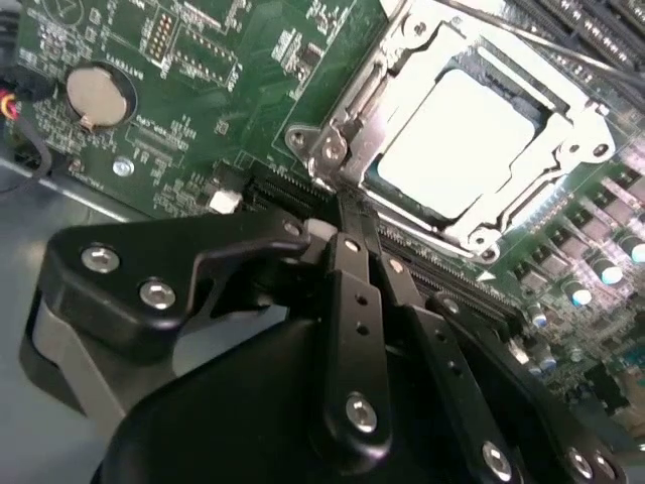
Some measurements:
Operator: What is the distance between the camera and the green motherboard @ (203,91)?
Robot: Maybe 5.4 in.
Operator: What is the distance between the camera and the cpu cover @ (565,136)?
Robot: Maybe 5.3 in.
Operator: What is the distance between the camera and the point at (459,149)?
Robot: Maybe 5.4 in.
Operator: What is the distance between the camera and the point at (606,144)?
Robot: Maybe 5.6 in.
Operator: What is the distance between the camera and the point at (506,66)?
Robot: Maybe 5.0 in.
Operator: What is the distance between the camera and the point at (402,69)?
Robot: Maybe 4.9 in.
